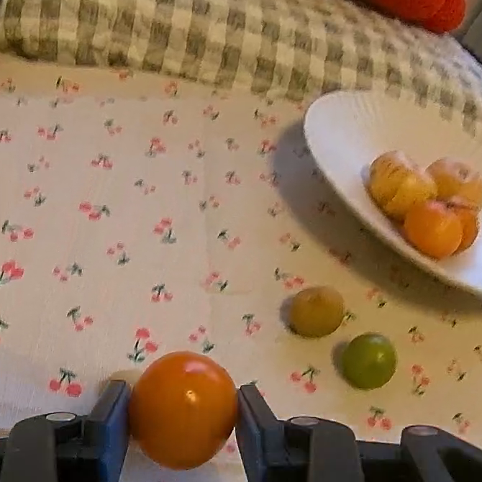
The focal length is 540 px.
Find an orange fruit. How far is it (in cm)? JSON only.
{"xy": [183, 401], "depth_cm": 13.8}
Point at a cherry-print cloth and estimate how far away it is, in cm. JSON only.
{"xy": [72, 226], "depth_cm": 29.1}
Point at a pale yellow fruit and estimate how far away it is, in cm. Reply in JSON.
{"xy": [399, 183], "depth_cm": 32.9}
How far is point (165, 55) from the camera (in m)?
0.407
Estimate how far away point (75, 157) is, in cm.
33.0
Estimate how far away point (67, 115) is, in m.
0.351
